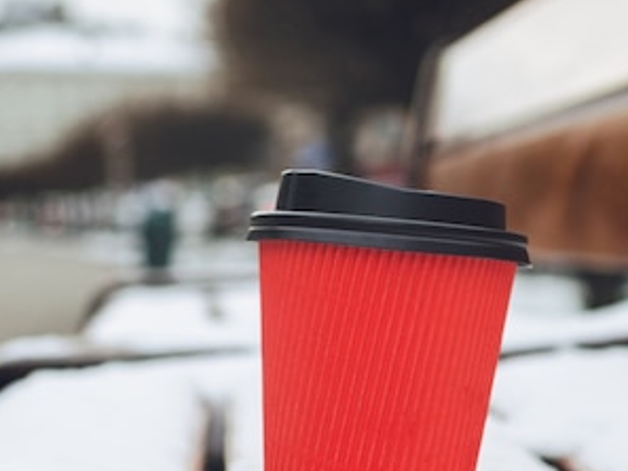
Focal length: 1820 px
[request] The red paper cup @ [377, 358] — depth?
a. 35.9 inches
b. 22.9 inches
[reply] b
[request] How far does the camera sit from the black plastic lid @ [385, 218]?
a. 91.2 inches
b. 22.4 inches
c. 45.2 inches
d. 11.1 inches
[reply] b
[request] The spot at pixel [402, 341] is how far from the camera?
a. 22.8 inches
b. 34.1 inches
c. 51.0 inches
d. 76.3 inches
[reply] a
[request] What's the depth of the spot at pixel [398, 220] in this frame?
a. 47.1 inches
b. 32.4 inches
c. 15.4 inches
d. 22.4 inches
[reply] d
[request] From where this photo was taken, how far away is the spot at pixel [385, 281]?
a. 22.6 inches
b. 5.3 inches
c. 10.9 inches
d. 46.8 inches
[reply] a
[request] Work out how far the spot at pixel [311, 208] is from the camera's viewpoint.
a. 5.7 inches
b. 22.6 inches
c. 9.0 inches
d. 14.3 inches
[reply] b
